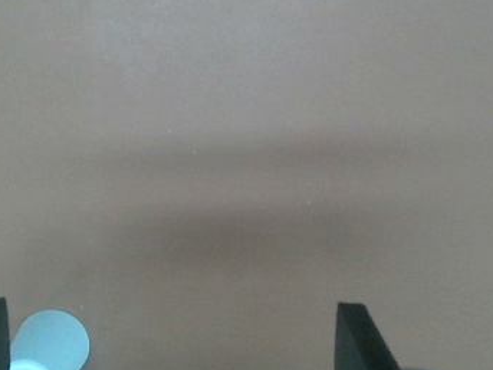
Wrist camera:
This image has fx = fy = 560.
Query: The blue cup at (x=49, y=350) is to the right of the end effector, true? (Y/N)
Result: N
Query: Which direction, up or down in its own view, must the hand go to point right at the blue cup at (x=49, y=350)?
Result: down
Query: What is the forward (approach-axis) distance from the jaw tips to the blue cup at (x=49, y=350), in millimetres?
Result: about 331 mm
